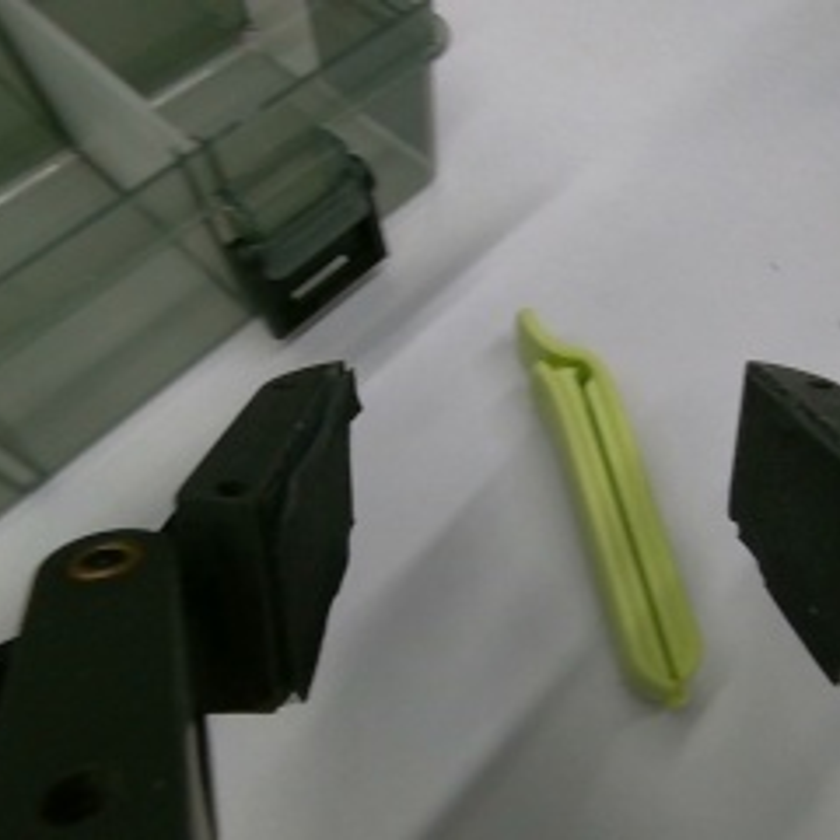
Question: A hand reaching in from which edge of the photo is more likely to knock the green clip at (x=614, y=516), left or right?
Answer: right

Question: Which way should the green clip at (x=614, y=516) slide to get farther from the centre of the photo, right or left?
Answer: right

